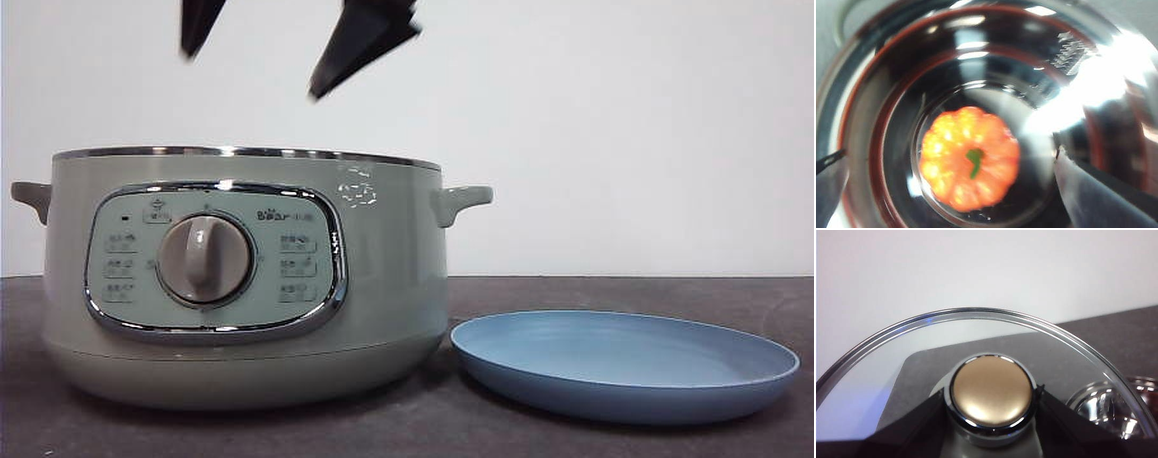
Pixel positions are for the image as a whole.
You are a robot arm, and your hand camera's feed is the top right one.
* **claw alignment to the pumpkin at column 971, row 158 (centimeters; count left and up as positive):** (-1.3, -3.7)
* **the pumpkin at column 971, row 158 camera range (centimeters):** 20.2
